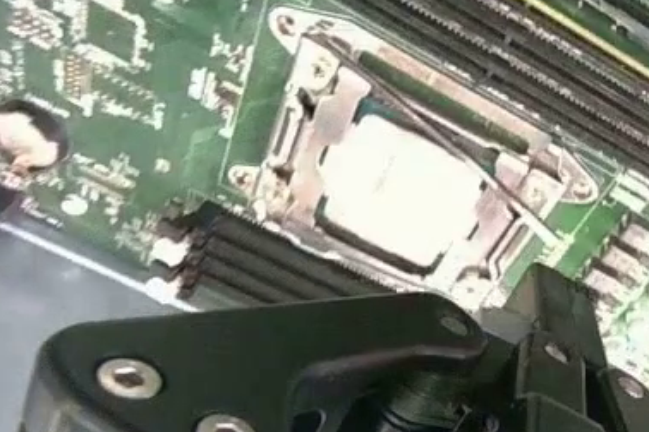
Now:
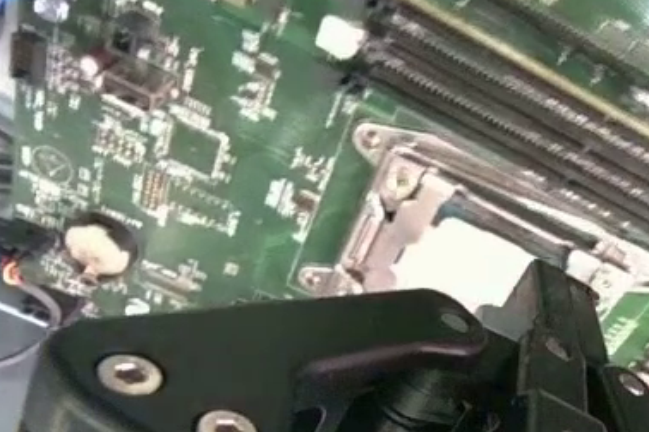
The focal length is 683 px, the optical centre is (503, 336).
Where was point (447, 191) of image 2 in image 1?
[366, 84]
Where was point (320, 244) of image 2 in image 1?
[246, 140]
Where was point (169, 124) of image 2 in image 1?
[82, 4]
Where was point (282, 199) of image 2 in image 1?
[205, 91]
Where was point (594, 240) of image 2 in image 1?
[525, 145]
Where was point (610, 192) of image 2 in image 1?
[537, 90]
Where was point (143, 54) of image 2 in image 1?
out of view
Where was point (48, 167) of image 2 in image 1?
out of view
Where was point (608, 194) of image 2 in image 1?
[534, 92]
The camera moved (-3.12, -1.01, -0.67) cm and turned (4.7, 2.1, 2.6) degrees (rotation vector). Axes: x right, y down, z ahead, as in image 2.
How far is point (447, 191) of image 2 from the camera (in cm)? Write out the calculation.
Same point in image 1: (366, 84)
Lens distortion: small
Without the rotation = (366, 84) rotated by (-4.7, -2.1, -2.6) degrees = (334, 151)
Parallax in x = 334 - 447 = -113 px
Pixels from centre = 334 - 503 = -169 px
Depth = (focal length × move right - pixels from centre × move ahead) / parallax = (683 × (-3.12) - (-169) × (-0.67)) / (-113) = (-2130.96 - 113.23) / (-113) = -2244.19 / (-113) = 19.9 cm
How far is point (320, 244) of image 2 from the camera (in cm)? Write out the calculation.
Same point in image 1: (246, 140)
Lens distortion: small
Without the rotation = (246, 140) rotated by (-4.7, -2.1, -2.6) degrees = (215, 209)
Parallax in x = 215 - 320 = -105 px
Pixels from centre = 215 - 503 = -288 px
Depth = (focal length × move right - pixels from centre × move ahead) / parallax = (683 × (-3.12) - (-288) × (-0.67)) / (-105) = (-2130.96 - 192.96) / (-105) = -2323.92 / (-105) = 22.1 cm
